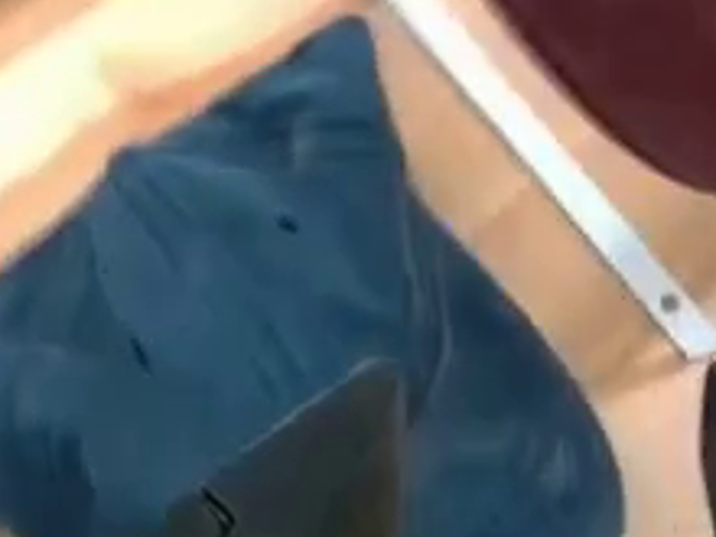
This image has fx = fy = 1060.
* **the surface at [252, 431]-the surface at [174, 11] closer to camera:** The surface at [252, 431]
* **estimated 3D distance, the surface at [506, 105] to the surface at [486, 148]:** 2cm
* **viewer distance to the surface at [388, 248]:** 34cm
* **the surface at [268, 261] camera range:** 34cm
